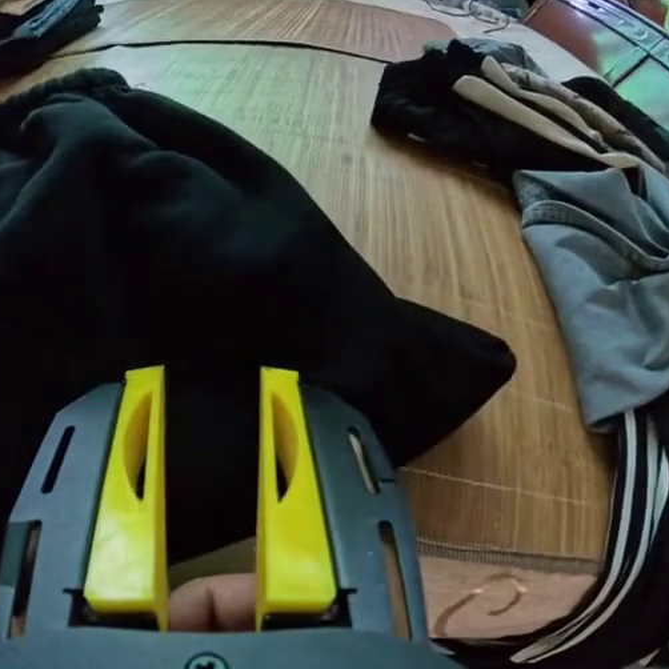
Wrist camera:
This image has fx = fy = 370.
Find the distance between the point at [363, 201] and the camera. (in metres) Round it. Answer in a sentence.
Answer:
The camera's distance to the point at [363, 201] comes out to 0.38 m.
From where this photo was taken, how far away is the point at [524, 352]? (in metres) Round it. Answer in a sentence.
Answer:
The range from the camera to the point at [524, 352] is 0.31 m.
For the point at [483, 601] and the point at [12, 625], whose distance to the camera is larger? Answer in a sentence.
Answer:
Comparing the point at [483, 601] with the point at [12, 625], the object at greater depth is the point at [483, 601].
